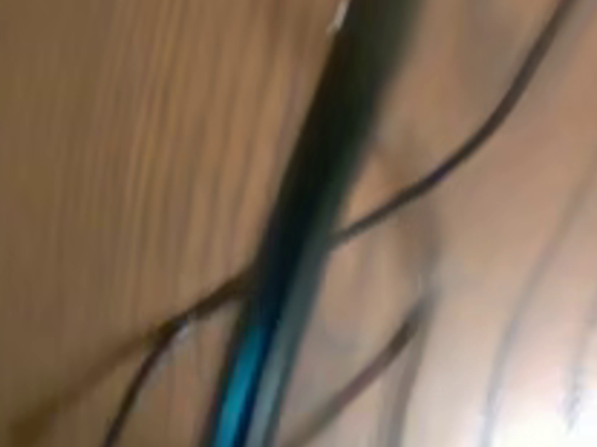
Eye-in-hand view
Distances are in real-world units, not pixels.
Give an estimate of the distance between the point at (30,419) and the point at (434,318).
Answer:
approx 0.148 metres
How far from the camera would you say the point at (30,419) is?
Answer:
Its depth is about 0.324 metres.
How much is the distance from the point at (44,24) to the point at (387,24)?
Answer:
Around 0.118 metres, point to point.
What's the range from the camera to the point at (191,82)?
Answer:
Roughly 0.327 metres from the viewpoint.
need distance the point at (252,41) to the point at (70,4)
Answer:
It's about 0.064 metres.
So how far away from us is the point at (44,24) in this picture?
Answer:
0.321 metres from the camera.
